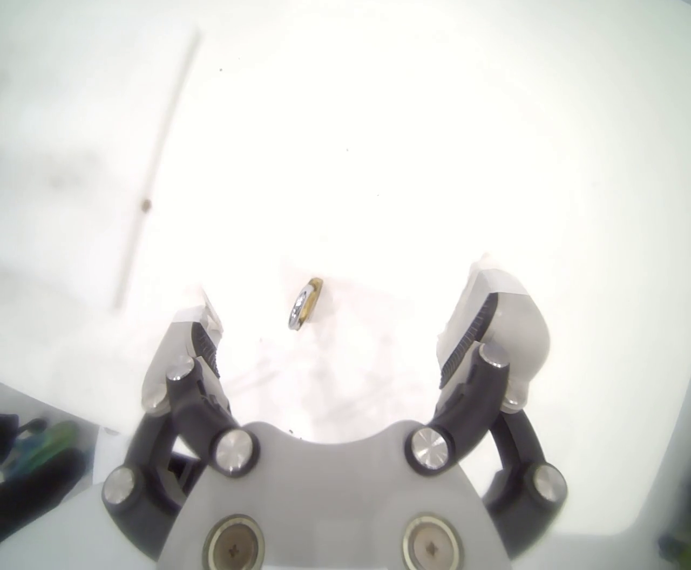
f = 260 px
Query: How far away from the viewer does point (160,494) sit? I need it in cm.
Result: 6.3
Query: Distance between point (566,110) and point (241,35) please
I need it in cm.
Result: 32.1
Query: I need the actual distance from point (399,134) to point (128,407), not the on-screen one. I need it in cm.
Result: 38.5
